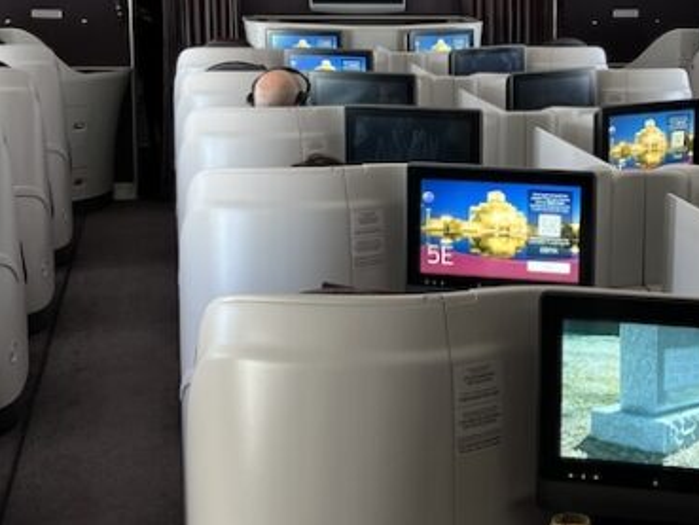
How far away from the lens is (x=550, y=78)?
8812 mm

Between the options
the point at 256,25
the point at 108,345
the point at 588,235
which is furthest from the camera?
the point at 256,25

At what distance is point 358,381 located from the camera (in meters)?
2.89

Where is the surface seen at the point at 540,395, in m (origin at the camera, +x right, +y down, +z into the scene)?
(0.41, 0.29, 2.96)

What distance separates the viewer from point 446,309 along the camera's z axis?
2.92 meters

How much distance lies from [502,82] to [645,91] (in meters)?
0.99

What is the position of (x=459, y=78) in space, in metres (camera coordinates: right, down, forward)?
(0.74, -1.23, 9.11)

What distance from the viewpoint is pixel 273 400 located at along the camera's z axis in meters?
2.93

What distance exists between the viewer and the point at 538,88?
8.77 metres

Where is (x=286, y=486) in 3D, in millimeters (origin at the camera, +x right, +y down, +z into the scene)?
(-125, 466, 2952)

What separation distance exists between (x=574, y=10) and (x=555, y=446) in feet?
50.8

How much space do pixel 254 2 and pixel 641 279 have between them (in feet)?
40.4

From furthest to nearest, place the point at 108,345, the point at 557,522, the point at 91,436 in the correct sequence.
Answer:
the point at 108,345 → the point at 91,436 → the point at 557,522

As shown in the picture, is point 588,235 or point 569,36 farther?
point 569,36

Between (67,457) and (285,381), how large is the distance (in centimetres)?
424

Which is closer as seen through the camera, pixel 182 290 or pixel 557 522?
pixel 557 522

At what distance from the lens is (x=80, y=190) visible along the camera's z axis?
13730 mm

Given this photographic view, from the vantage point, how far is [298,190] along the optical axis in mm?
4909

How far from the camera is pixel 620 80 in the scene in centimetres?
922

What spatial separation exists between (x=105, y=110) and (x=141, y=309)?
4.68m

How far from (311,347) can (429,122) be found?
347 centimetres

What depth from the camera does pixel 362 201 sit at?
4991 millimetres

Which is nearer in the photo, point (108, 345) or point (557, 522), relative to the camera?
point (557, 522)
